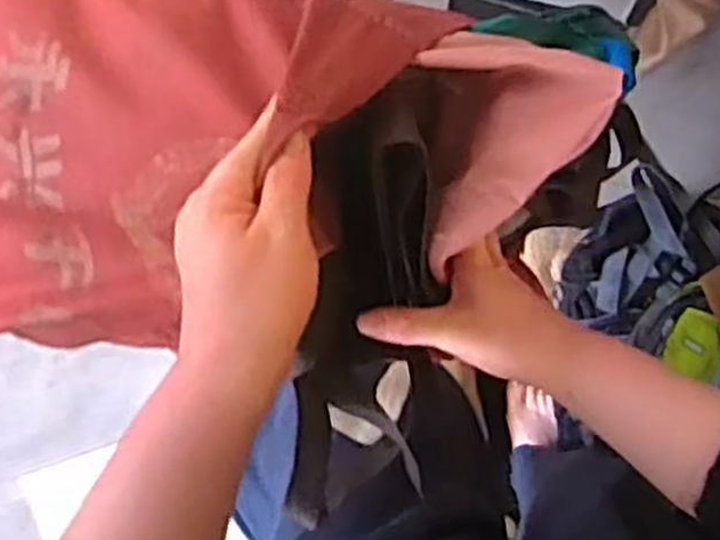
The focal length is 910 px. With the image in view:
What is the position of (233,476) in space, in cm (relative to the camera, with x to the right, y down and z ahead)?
(-5.2, 9.4, 44.1)

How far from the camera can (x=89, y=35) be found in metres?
0.572

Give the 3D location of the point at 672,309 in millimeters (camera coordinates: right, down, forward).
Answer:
(471, 61, 1306)

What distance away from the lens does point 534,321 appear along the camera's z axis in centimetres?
52.1

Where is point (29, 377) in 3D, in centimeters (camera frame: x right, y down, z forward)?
(-48.8, 17.1, 162.4)

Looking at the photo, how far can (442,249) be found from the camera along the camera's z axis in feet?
1.779

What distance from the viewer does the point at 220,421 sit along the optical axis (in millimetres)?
430

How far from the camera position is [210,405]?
428 mm

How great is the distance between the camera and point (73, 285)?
1.977 ft

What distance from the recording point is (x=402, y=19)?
1.767ft

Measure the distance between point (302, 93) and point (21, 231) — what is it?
213mm

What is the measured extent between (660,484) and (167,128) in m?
0.334

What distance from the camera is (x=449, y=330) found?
0.528 m

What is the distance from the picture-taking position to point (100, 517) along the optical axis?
42.0 centimetres
